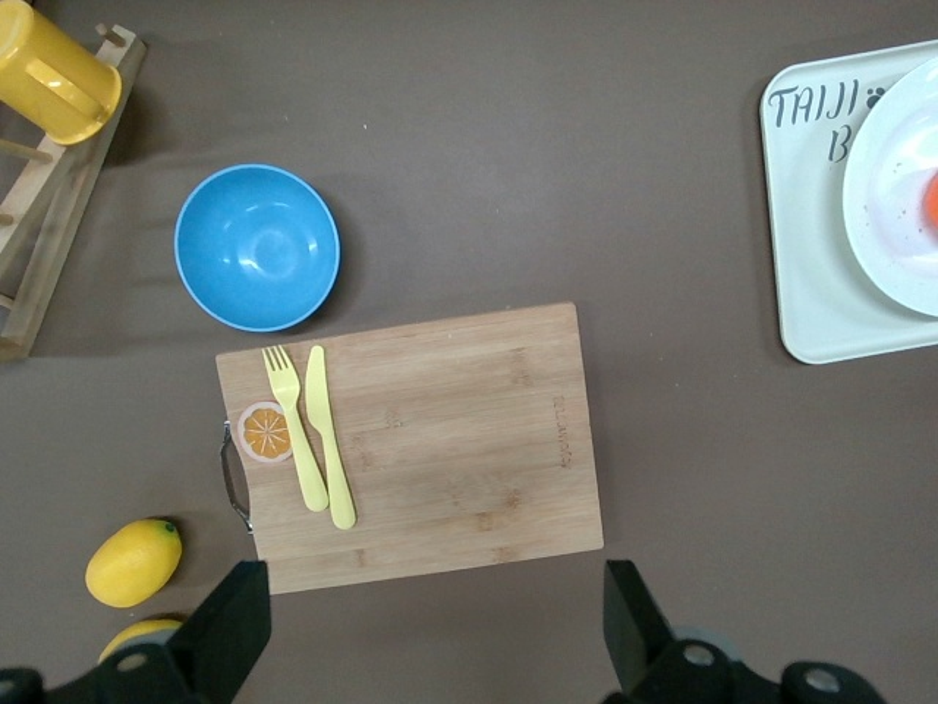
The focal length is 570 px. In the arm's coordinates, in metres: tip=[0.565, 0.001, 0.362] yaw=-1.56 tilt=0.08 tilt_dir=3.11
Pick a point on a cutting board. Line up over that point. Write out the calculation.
Cutting board: at (460, 414)
Going straight down, the gripper lands at: (463, 361)
Gap right in the image ≈ -0.004 m
Gap up in the image ≈ -0.049 m
Image right, in the arm's axes = (cos(yaw), sin(yaw)) = (cos(-1.56), sin(-1.56)) = (0.011, -1.000)
Image up, in the arm's axes = (-sin(yaw), cos(yaw)) = (1.000, 0.011)
Move = gap right * image right + gap up * image up = -0.004 * (0.011, -1.000) + (-0.049) * (1.000, 0.011) = (-0.049, 0.003) m
Goal = tip + move = (0.565, 0.001) + (-0.049, 0.003) = (0.516, 0.004) m
Distance to move = sqrt((-0.049)^2 + 0.003^2) = 0.049 m
Lined up before the move (within 0.02 m)? 0.049 >= 0.02, so no
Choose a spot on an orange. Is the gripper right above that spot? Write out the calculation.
Orange: at (261, 426)
Going straight down, the gripper lands at: (463, 361)
Gap right in the image ≈ -0.187 m
Gap up in the image ≈ -0.056 m
Image right, in the arm's axes = (cos(yaw), sin(yaw)) = (cos(-1.56), sin(-1.56)) = (0.011, -1.000)
Image up, in the arm's axes = (-sin(yaw), cos(yaw)) = (1.000, 0.011)
Move = gap right * image right + gap up * image up = -0.187 * (0.011, -1.000) + (-0.056) * (1.000, 0.011) = (-0.058, 0.186) m
Goal = tip + move = (0.565, 0.001) + (-0.058, 0.186) = (0.507, 0.187) m
Distance to move = sqrt((-0.058)^2 + 0.186^2) = 0.195 m
Lined up (within 0.02 m)? 0.195 >= 0.02, so no
